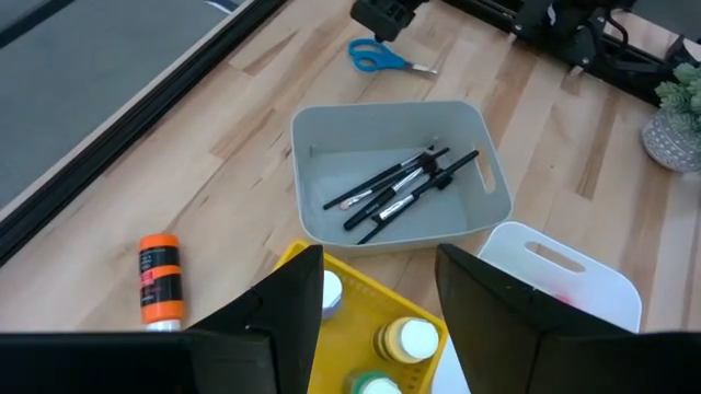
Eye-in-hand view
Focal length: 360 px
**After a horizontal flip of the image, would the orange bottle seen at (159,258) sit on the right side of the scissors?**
Yes

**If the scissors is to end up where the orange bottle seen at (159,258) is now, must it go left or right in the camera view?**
Left

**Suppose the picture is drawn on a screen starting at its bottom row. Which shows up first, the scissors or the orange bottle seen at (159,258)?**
The orange bottle

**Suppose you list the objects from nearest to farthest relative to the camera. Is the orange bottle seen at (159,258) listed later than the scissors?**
No

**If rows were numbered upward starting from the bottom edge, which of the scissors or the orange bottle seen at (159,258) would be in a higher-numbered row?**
The scissors

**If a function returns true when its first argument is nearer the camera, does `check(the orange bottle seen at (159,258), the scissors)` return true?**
Yes

